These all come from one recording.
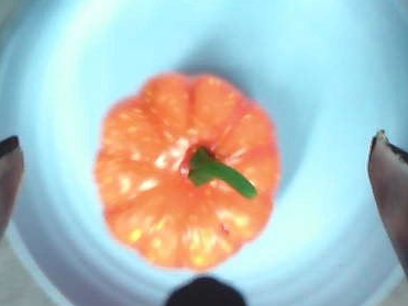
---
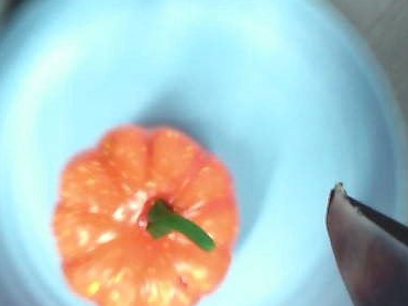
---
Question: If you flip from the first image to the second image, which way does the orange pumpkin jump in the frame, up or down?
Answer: Down

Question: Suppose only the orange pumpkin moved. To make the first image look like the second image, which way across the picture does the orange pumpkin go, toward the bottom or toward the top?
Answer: Toward the bottom

